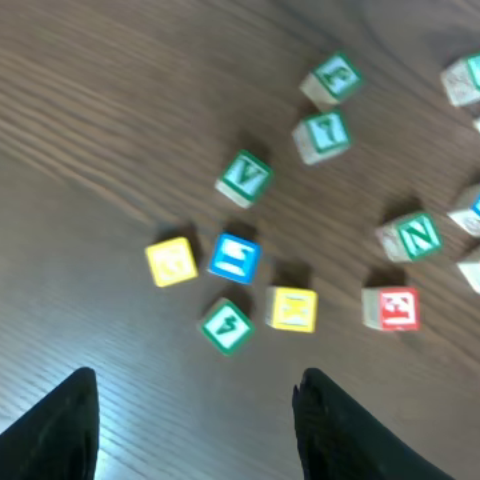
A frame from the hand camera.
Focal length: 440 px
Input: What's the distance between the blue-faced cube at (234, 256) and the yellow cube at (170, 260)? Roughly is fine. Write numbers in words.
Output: Two inches
